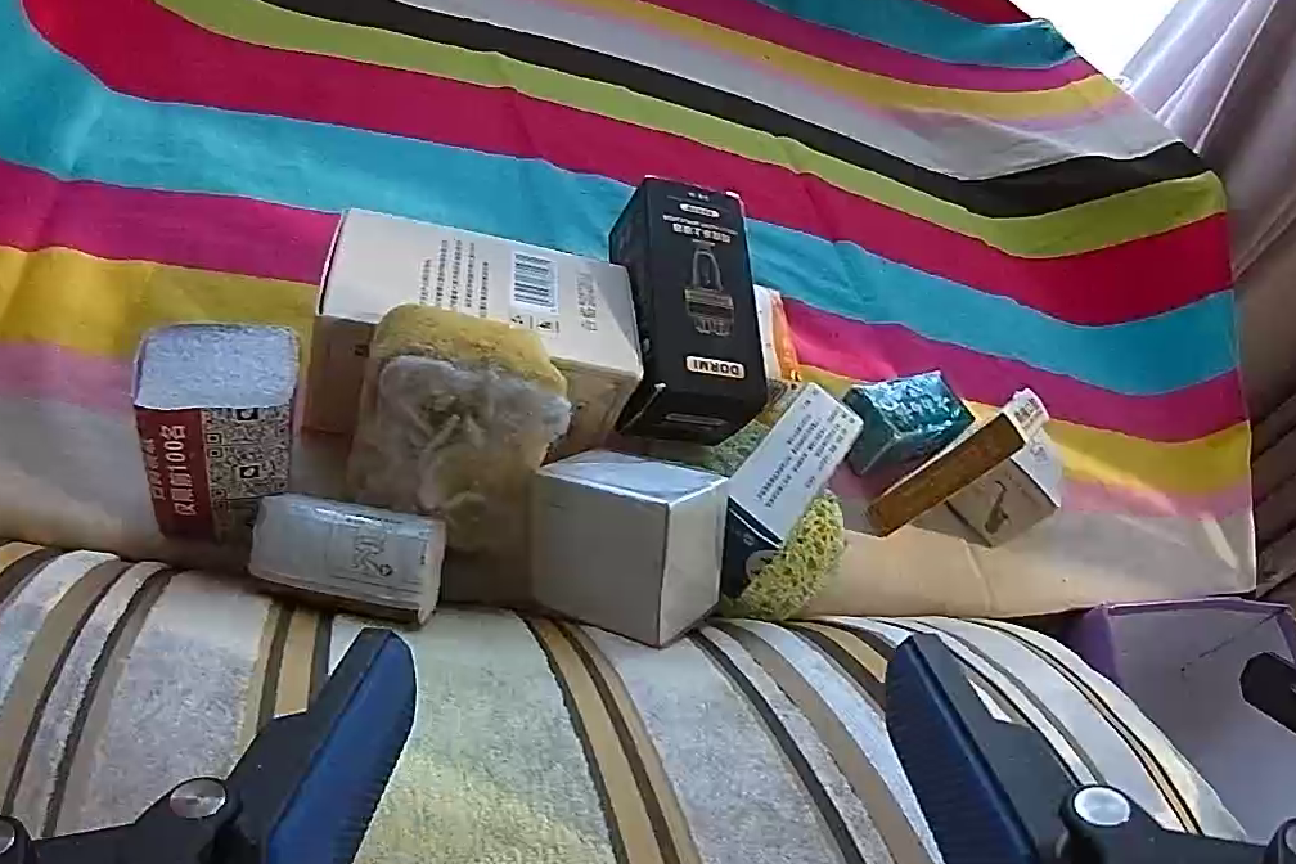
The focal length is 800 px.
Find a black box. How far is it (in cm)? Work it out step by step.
Position in the image: (676, 239)
Edge pixels: (683, 184), (692, 440)
Apparent size = sqrt((692 - 683)^2 + (440 - 184)^2) = 256 px
Physical size ≈ 8.9 cm
Depth = focal length * physical size / apparent size = 800 * 8.9 / 256 = 27.8 cm
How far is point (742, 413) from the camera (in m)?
0.249
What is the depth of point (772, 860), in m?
0.133
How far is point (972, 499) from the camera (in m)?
0.333
